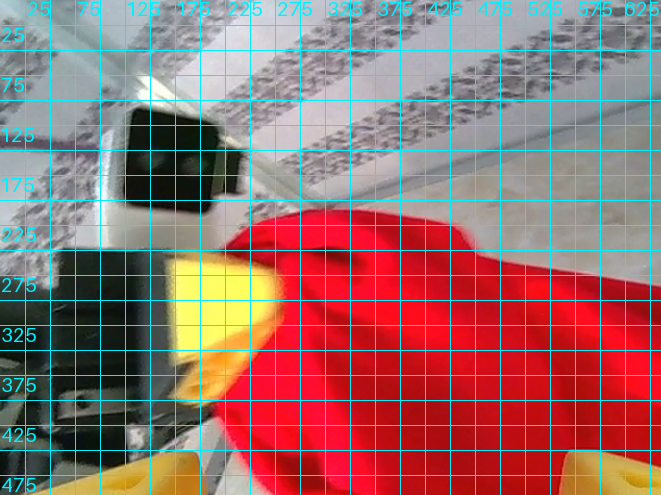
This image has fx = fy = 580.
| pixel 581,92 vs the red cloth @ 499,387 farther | Pixel 581,92 |
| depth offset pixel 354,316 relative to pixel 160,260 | -0.03 m |
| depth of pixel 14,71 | 0.78 m |
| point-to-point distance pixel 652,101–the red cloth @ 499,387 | 0.49 m |
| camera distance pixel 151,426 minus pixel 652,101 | -0.33 m |
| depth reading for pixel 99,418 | 0.22 m |
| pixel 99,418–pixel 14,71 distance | 0.70 m |
